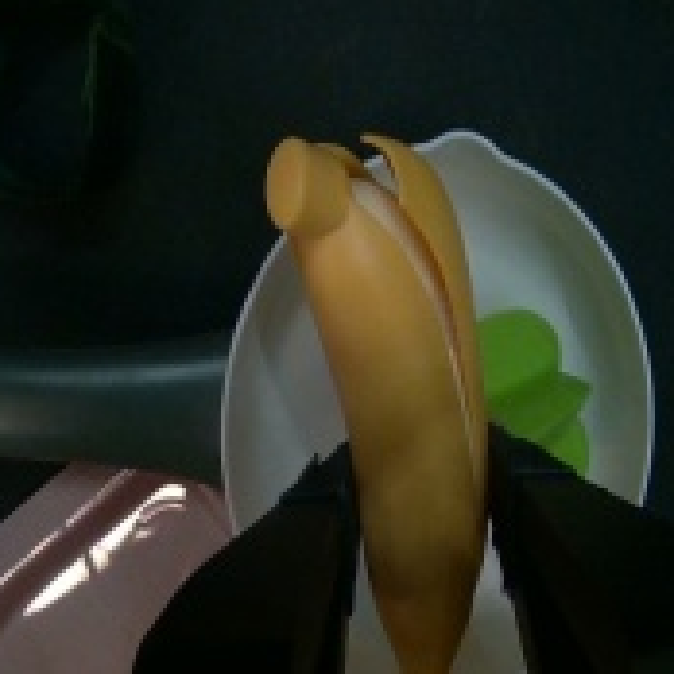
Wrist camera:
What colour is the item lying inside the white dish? It is bright green.
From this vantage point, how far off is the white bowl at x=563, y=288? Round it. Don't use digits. Seventeen centimetres.
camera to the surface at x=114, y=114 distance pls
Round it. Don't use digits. Eighteen centimetres.
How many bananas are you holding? Just one
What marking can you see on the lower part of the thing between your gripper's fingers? Dark brownish smudges
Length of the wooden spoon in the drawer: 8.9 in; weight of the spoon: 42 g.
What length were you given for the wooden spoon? The wooden spoon's length was given as 8.9 in.
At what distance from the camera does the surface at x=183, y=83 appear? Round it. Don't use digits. Nineteen centimetres.
